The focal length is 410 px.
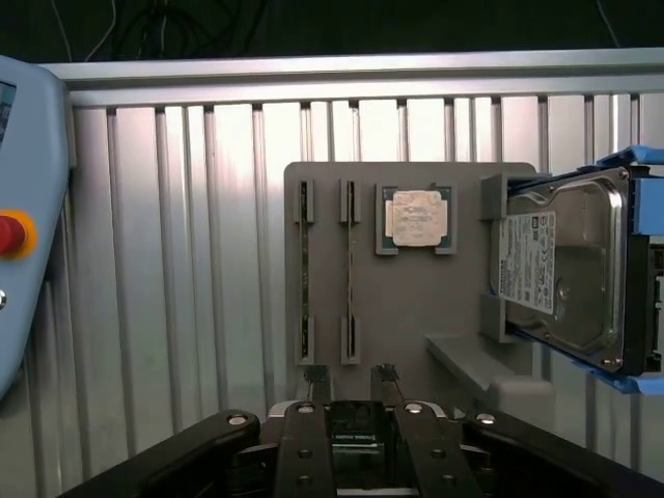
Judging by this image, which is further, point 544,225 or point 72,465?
point 72,465

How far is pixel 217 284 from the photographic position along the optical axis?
1.117 ft

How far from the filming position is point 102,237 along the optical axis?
33.6 cm

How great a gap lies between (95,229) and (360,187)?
0.724 ft

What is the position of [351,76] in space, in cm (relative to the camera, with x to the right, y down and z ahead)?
(1.7, -14.8, 33.8)

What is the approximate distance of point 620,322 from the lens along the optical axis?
0.19 meters

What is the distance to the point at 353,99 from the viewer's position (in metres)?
0.34

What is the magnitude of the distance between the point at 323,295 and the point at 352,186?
91 millimetres

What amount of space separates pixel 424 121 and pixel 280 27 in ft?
3.17

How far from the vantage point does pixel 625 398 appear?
35.6 centimetres

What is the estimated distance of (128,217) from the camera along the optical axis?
33.6cm

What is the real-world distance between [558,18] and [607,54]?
1.09 metres

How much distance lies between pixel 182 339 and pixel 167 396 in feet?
0.17

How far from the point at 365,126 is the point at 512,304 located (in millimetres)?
181

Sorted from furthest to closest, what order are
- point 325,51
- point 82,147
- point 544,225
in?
point 325,51
point 82,147
point 544,225

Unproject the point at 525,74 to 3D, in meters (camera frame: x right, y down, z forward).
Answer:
(0.165, -0.153, 0.343)

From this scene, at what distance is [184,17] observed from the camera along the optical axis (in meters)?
1.13

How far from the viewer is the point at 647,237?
19.0cm

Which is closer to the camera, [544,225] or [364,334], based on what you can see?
[544,225]

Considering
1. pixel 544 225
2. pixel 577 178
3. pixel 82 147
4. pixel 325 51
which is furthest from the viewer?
pixel 325 51

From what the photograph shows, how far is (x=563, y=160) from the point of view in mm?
343

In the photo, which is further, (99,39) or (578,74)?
(99,39)

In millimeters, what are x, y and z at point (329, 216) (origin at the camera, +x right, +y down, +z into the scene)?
(-1, -31, 333)
